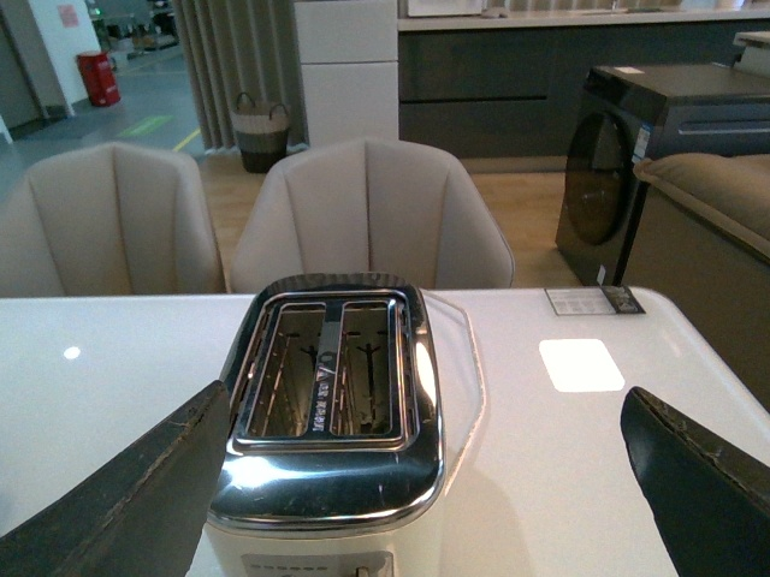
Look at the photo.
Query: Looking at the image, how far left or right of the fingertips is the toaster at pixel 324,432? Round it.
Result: 5 centimetres left
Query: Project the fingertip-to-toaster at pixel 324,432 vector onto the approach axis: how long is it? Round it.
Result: 14 centimetres
